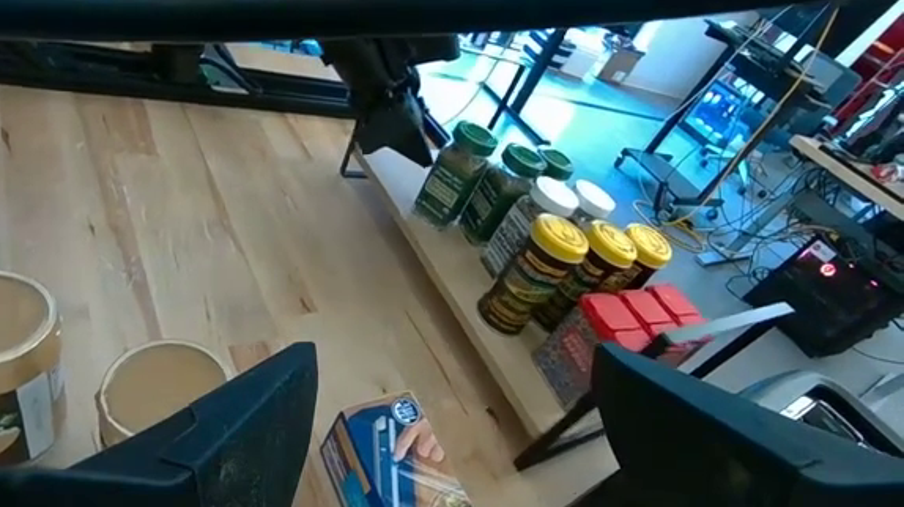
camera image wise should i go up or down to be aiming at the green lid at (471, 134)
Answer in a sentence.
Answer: In the wrist camera image, pointing straight at the green lid at (471, 134) requires the gripper to move up.
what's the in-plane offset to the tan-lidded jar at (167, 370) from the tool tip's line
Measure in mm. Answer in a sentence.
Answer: The horizontal and vertical correction to target the tan-lidded jar at (167, 370) is 131 millimetres left and 77 millimetres down.
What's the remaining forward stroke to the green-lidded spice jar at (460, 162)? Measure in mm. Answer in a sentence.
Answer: Along the gripper's pointing direction, the green-lidded spice jar at (460, 162) lies ahead of the fingertips by 415 millimetres.
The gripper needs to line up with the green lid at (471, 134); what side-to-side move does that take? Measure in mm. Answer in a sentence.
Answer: Measured sideways from the fingers, the position of the green lid at (471, 134) is 49 millimetres right.
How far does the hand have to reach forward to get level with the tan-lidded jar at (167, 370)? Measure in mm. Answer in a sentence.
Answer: The forward distance from the fingertips along the approach axis to the tan-lidded jar at (167, 370) is 124 millimetres.
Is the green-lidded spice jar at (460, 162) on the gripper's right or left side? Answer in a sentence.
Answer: To center on the green-lidded spice jar at (460, 162), the arm must translate right.
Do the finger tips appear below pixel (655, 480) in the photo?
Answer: No.
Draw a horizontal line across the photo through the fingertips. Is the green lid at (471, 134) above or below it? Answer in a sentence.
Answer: The green lid at (471, 134) appears above the fingertips in the photo.
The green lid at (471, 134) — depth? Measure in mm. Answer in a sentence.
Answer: The range from the camera to the green lid at (471, 134) is 500 millimetres.
